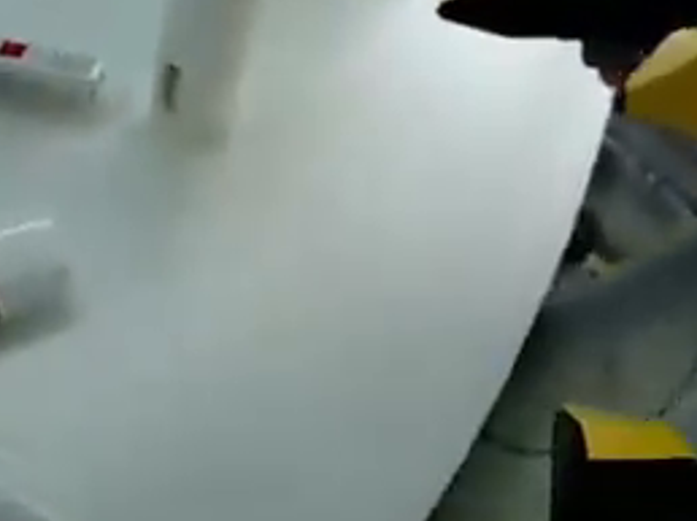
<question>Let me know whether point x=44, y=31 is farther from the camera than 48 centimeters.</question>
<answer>No</answer>
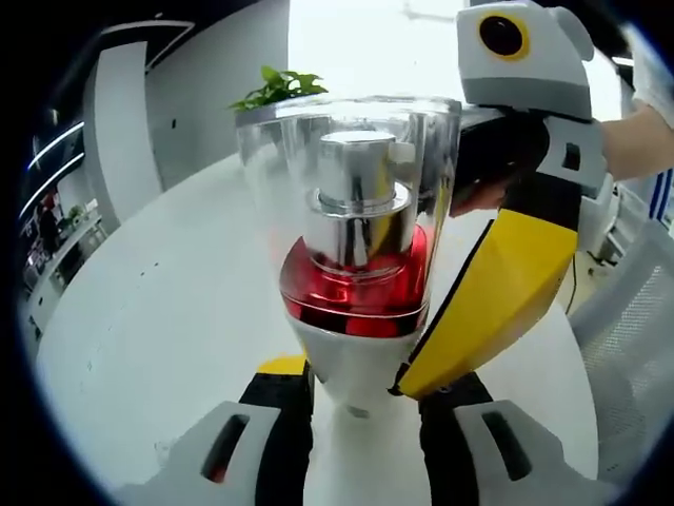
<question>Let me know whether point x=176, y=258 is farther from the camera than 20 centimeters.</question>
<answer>Yes</answer>
